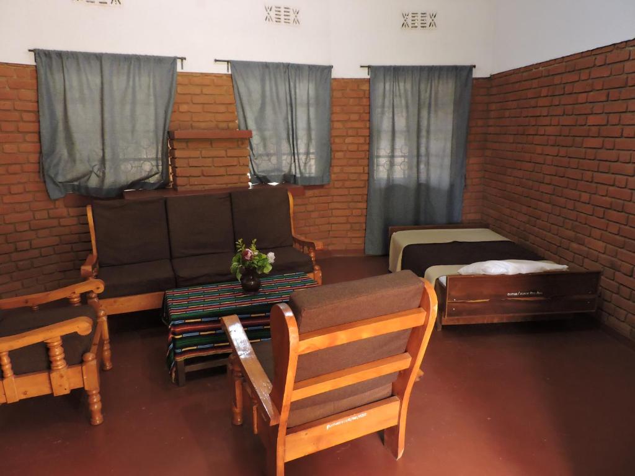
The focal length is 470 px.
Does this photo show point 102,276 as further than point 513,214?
No

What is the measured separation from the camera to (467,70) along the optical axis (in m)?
5.17

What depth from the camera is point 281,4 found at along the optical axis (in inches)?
187

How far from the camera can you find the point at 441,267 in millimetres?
3836

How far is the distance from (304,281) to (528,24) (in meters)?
3.36

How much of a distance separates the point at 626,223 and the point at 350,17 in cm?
332

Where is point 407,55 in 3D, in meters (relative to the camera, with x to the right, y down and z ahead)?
(0.99, -2.00, 5.14)

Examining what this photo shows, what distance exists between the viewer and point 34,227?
425cm

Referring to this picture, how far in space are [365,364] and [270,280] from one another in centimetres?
170

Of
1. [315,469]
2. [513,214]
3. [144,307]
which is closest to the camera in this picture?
[315,469]

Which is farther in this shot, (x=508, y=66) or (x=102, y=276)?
(x=508, y=66)

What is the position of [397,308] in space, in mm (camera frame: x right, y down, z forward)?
(306, 268, 1790)

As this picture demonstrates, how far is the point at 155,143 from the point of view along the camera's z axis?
179 inches

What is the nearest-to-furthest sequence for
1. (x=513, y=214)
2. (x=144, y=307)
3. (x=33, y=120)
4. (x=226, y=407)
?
(x=226, y=407)
(x=144, y=307)
(x=33, y=120)
(x=513, y=214)

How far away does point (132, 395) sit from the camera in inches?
109

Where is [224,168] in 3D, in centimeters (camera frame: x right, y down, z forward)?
(-92, -69, 462)

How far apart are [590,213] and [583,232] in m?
0.18

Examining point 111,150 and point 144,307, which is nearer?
point 144,307

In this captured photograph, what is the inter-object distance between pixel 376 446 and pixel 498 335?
1.63m

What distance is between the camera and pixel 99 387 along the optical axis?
2.61m

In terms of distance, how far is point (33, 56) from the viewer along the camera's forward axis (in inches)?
157

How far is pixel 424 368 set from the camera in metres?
3.06

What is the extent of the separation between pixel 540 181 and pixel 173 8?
3806 mm
